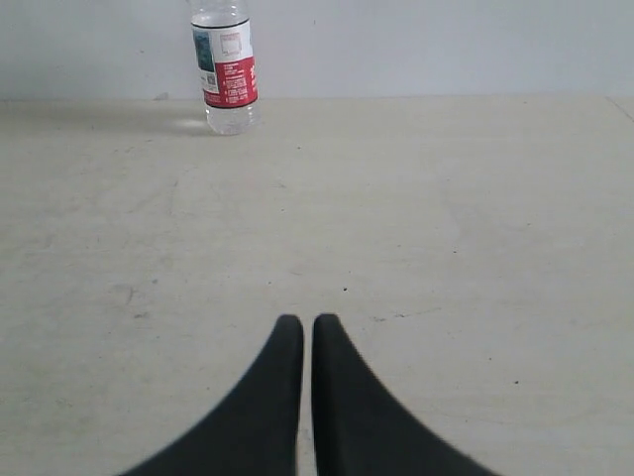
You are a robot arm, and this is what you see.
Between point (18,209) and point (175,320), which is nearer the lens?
Point (175,320)
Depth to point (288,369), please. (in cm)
8.9 cm
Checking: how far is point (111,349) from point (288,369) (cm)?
28.5 cm
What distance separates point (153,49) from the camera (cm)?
63.8 cm
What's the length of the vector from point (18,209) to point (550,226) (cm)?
49.3 cm
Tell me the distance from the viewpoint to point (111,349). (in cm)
33.3 cm
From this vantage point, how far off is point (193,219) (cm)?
45.3 cm
